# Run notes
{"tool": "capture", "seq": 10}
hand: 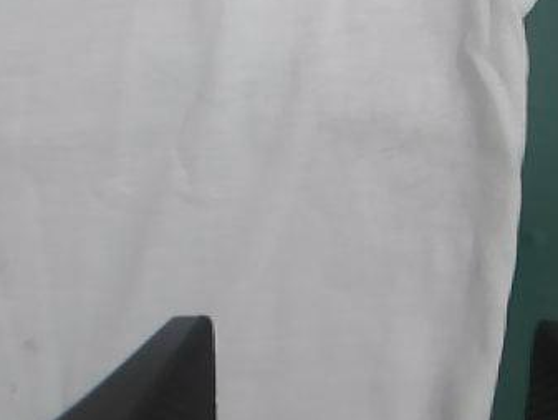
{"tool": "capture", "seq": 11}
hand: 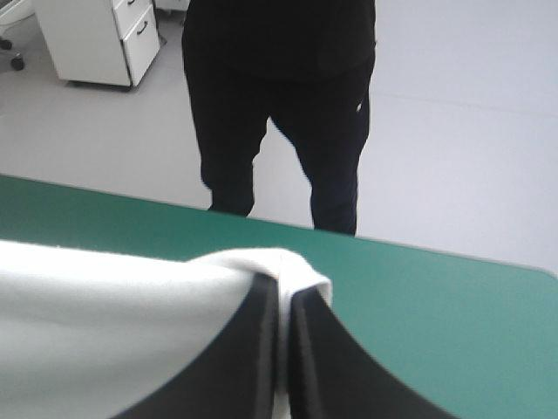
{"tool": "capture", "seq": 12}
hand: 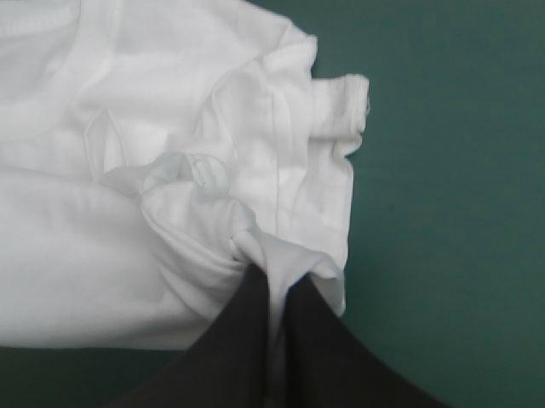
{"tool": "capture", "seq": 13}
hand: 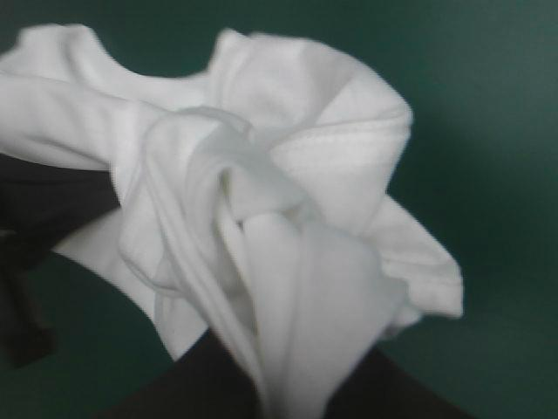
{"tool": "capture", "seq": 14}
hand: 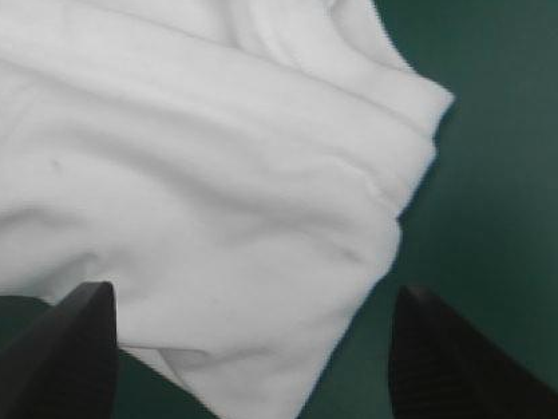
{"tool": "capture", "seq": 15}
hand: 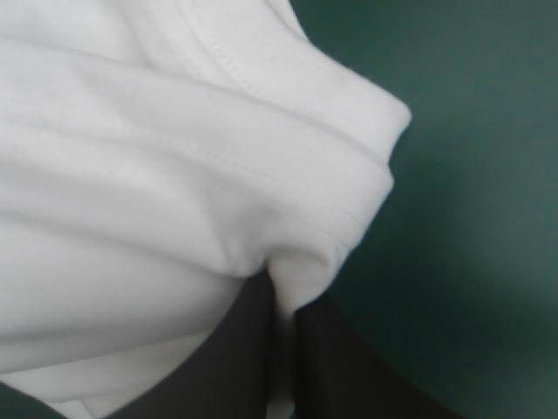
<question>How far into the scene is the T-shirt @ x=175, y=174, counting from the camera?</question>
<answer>Looks like 12.0 centimetres.</answer>
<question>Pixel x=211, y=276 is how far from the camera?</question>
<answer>The depth is 12.1 centimetres.</answer>
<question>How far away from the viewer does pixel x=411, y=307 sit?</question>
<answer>I'd say 11.7 centimetres.</answer>
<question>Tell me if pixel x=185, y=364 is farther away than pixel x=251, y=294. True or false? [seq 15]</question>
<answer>false</answer>
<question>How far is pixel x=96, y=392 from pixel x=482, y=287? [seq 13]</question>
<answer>The distance is about 27.6 centimetres.</answer>
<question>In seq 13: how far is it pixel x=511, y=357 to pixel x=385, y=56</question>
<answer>Somewhere around 14.2 centimetres.</answer>
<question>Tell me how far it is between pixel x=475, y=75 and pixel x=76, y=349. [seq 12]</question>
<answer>About 28.1 centimetres, straight-line.</answer>
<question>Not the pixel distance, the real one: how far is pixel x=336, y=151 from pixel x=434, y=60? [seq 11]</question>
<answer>168.3 centimetres or so.</answer>
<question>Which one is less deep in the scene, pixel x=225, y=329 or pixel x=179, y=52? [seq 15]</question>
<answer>That would be pixel x=225, y=329.</answer>
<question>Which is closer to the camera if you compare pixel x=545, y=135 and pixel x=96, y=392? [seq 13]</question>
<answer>I'd say pixel x=545, y=135.</answer>
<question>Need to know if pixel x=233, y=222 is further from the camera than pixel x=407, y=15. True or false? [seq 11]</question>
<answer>false</answer>
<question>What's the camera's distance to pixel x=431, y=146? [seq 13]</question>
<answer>Close to 19.5 centimetres.</answer>
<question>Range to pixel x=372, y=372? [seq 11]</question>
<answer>I'd say 7.3 centimetres.</answer>
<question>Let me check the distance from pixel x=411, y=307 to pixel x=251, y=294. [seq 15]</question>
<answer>Close to 4.5 centimetres.</answer>
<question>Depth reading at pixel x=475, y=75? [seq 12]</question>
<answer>Depth: 24.2 centimetres.</answer>
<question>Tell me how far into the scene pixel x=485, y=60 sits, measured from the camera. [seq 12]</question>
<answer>Approximately 24.2 centimetres.</answer>
